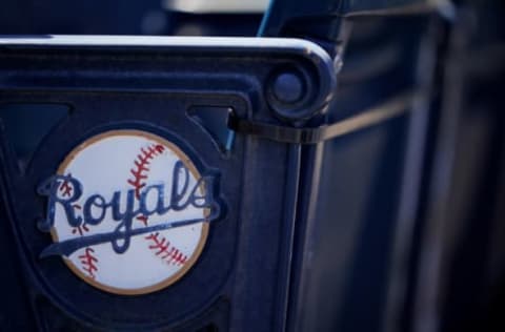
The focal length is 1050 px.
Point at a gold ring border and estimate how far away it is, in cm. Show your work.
Pixel: (202, 232)
Edge pixels: (126, 129), (147, 293)
Size in pixels = sqrt((147 - 126)**2 + (293 - 129)**2) = 165 px
Real size ~ 12.5 cm
Distance from the camera = focal length * real size / size in pixels = 1050 * 12.5 / 165 = 79.5 cm
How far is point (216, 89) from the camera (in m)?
0.758
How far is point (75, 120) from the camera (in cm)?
76.8
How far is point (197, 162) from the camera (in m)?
0.765
